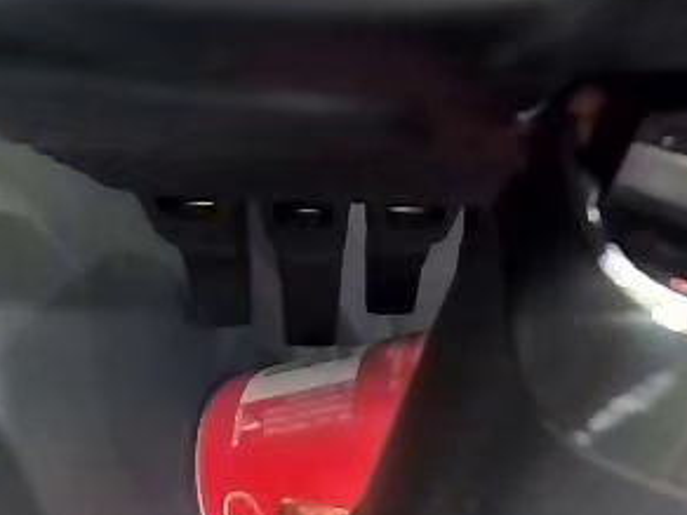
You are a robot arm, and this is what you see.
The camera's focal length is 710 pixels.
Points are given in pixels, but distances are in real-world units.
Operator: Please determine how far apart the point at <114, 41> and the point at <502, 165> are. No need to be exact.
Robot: They're about 4 centimeters apart.
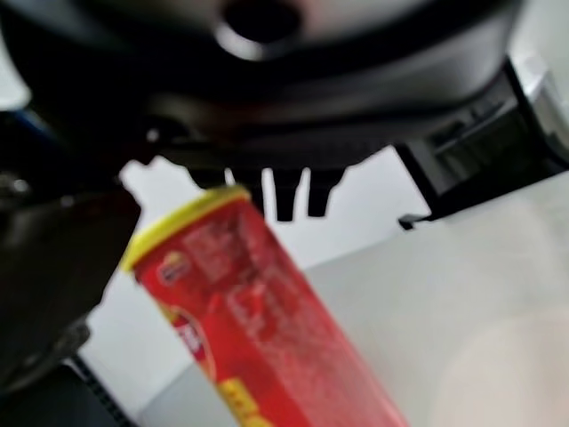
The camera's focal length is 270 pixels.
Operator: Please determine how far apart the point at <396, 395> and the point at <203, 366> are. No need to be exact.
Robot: They're about 18 centimeters apart.
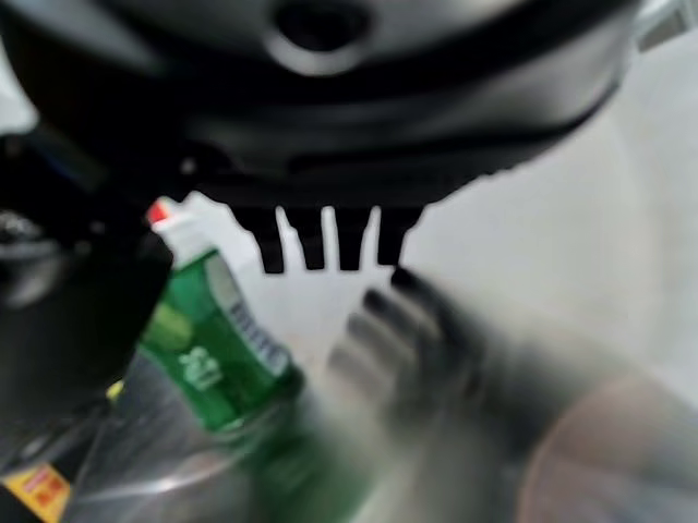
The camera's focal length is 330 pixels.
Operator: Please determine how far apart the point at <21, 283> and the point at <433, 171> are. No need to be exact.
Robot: They're about 9 centimeters apart.
